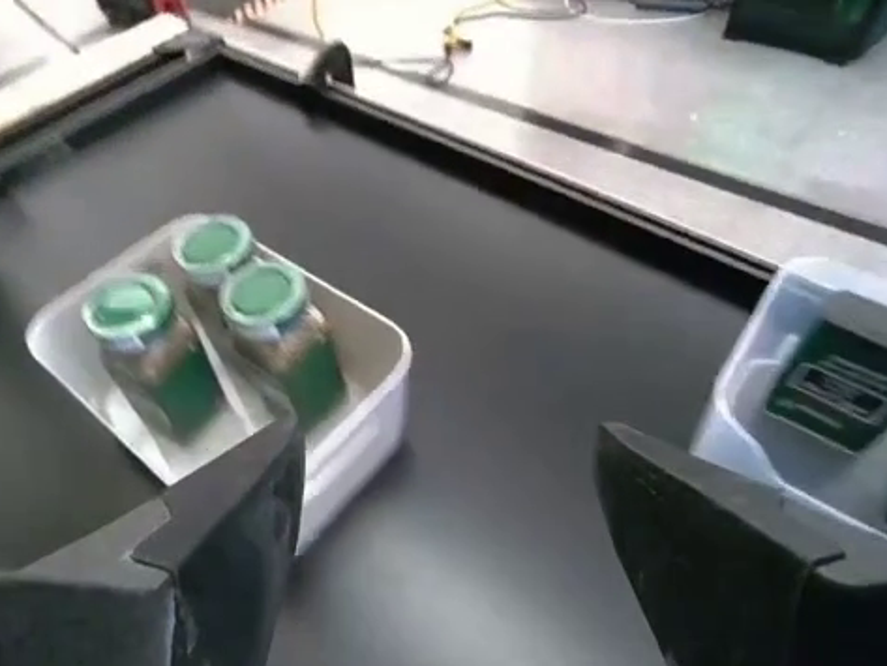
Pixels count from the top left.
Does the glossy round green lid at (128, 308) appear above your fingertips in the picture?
yes
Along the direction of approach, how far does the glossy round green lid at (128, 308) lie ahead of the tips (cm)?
21 cm
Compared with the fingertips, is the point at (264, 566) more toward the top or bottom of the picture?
bottom
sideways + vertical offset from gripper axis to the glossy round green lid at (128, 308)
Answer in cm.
left 15 cm and down 4 cm
